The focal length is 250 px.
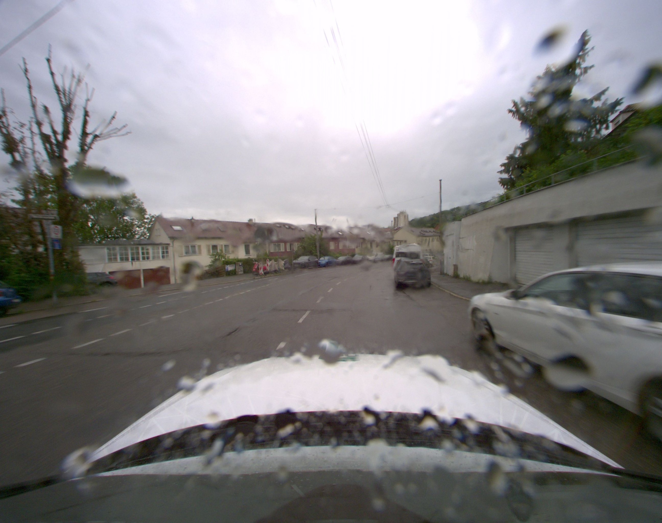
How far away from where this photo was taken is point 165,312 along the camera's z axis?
7.42 meters

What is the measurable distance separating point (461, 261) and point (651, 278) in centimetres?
1586

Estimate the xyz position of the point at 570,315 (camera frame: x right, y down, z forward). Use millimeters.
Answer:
(2496, 582, 2634)

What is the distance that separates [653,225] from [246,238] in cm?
3882

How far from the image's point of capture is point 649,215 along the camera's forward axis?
6.05m

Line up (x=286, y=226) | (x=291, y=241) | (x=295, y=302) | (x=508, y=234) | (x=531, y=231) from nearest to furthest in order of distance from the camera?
1. (x=295, y=302)
2. (x=531, y=231)
3. (x=508, y=234)
4. (x=291, y=241)
5. (x=286, y=226)

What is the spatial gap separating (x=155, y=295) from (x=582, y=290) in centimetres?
1489

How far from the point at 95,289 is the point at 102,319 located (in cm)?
964

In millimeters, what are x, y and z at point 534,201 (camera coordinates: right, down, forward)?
(7355, -2149, 9153)

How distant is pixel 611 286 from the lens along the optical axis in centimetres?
239

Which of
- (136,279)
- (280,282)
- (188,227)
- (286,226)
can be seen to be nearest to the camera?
(280,282)

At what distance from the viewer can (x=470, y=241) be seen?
15140 millimetres

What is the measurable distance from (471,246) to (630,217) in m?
8.53

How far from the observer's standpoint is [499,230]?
11.7 metres

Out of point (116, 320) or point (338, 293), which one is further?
point (338, 293)

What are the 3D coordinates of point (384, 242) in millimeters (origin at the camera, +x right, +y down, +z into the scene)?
(12943, -4443, 65495)

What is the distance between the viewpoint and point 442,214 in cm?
2998

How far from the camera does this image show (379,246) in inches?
2533

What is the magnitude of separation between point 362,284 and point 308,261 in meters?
14.8

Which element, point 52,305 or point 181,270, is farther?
point 181,270

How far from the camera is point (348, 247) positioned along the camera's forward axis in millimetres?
56366

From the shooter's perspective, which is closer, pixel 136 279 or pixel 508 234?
pixel 508 234

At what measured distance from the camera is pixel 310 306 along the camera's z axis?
815 cm
